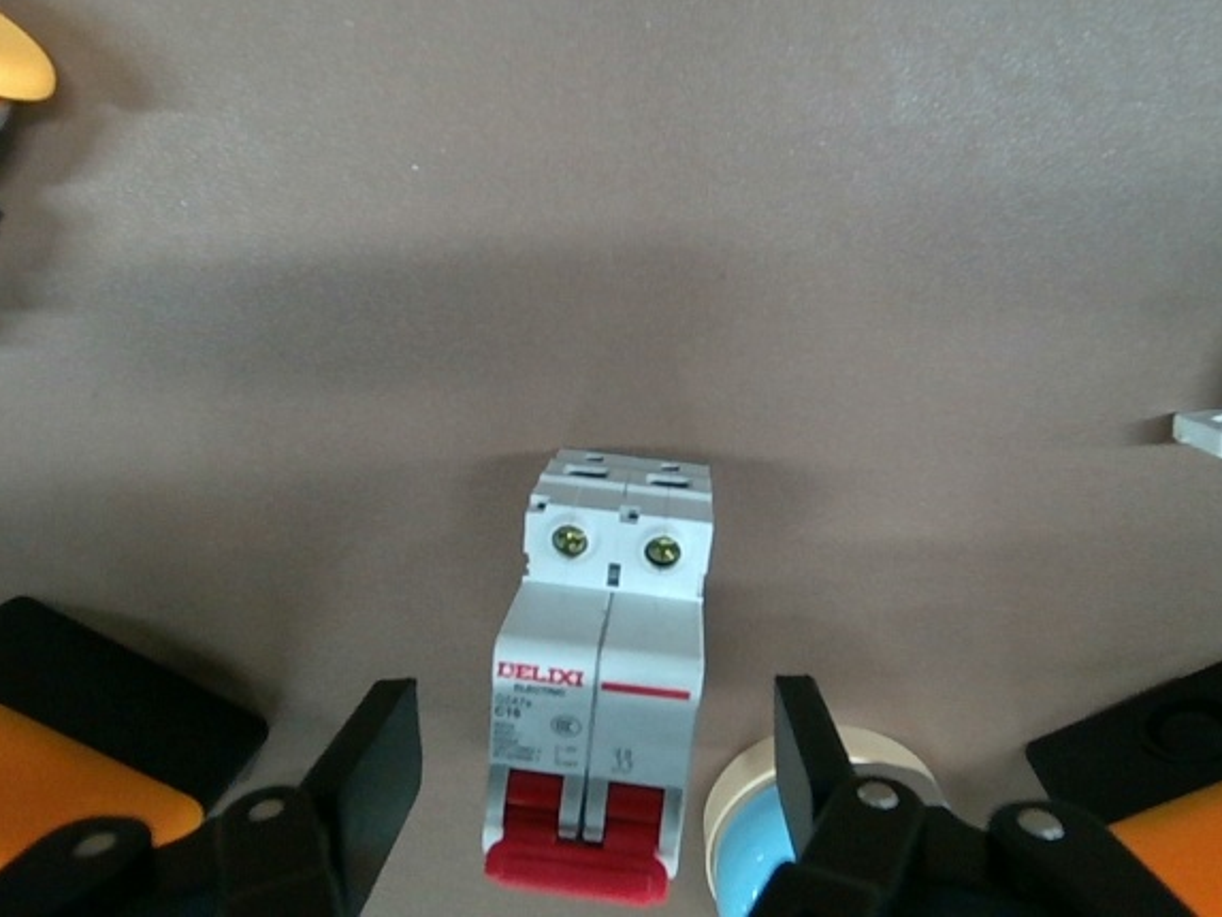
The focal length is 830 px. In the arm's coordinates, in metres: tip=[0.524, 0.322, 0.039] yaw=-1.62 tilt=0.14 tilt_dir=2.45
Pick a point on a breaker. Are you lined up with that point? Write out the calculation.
Breaker: at (598, 660)
Where the gripper would land: (594, 708)
Error right in the picture ≈ 0.004 m
Error up in the picture ≈ 0.022 m
Picture right, in the arm's axes = (cos(yaw), sin(yaw)) = (cos(-1.62), sin(-1.62)) = (-0.049, -0.999)
Picture up, in the arm's axes = (-sin(yaw), cos(yaw)) = (0.999, -0.049)
Move = error right × picture right + error up × picture up = 0.004 × (-0.049, -0.999) + 0.022 × (0.999, -0.049) = (0.022, -0.005) m
New position = tip + move = (0.524, 0.322) + (0.022, -0.005) = (0.546, 0.317) m
Length of the move = √(0.022² + (-0.005)²) = 0.023 m
Lined up (within 0.02 m)? 0.023 ≥ 0.02, so no
